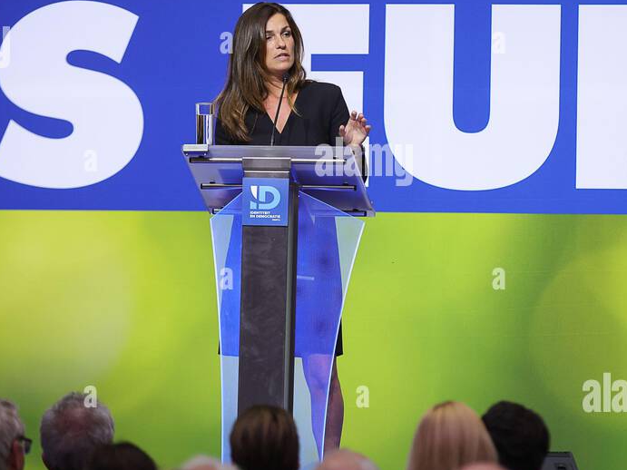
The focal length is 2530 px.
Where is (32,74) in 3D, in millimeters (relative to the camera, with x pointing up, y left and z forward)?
(761, 1335, 12013)

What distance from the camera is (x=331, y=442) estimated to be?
827 centimetres

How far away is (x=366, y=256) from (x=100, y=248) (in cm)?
126

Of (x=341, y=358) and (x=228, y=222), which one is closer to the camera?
(x=228, y=222)

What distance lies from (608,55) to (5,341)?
313 cm

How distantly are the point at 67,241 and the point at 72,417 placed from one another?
4.04 meters

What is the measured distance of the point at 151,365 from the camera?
38.9 ft

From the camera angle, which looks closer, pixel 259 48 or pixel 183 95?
pixel 259 48

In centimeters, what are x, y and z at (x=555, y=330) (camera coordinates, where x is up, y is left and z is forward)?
(-44, -112, 1164)

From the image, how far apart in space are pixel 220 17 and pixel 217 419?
190cm

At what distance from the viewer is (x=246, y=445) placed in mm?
6461

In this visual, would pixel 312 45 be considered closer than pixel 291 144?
No

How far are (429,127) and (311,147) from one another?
4.45 m

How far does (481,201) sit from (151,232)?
1.56 meters

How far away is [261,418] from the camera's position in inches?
257

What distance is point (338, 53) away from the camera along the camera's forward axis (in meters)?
12.0

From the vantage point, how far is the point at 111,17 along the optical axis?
12.0 meters

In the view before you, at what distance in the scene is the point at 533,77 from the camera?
11833mm

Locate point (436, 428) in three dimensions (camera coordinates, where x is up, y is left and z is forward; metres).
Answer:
(-0.48, -0.31, 6.27)

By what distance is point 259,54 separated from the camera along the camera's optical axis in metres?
8.73

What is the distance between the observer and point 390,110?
1193 cm
